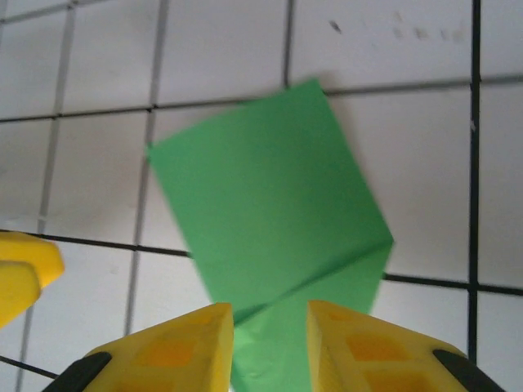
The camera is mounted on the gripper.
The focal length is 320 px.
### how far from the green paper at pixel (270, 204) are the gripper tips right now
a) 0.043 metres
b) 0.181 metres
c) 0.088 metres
c

